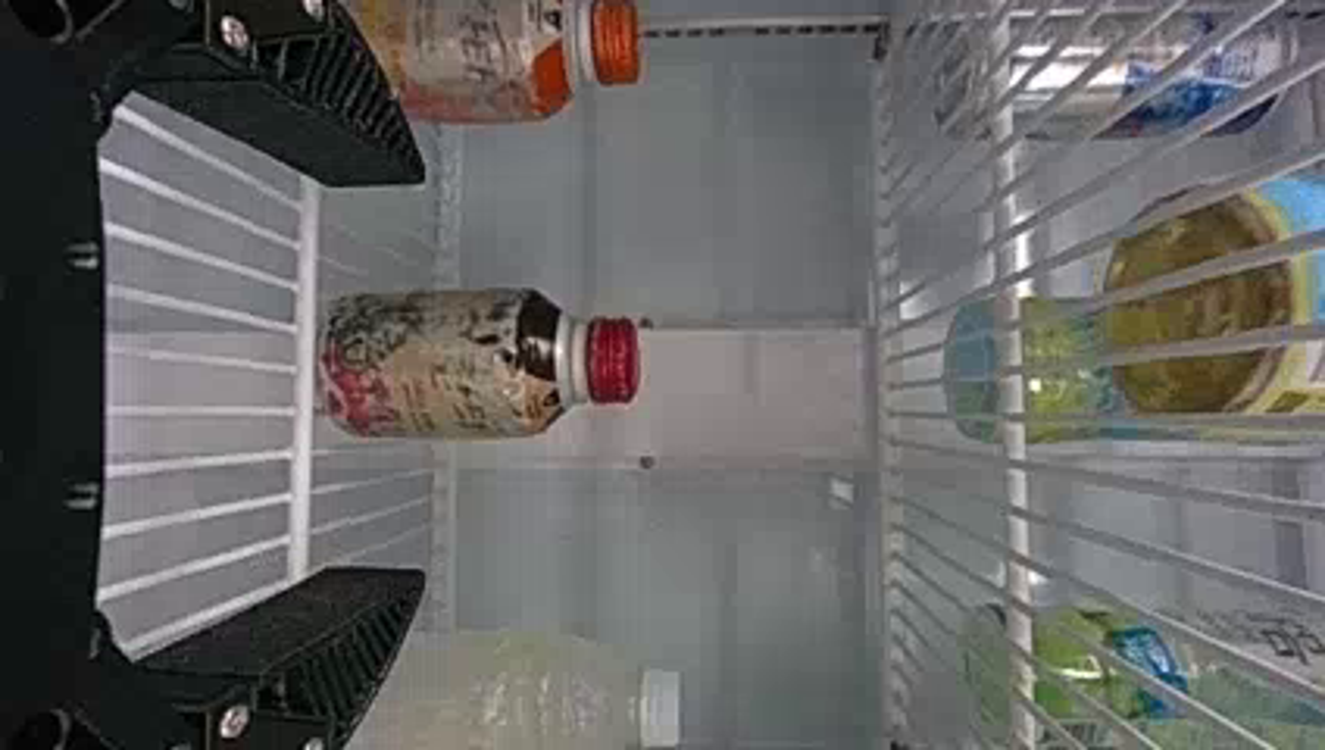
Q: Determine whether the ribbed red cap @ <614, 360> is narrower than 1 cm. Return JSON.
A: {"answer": false}
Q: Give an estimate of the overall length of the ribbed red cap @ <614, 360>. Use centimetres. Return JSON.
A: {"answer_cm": 3.4}
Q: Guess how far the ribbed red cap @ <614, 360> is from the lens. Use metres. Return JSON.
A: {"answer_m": 0.283}
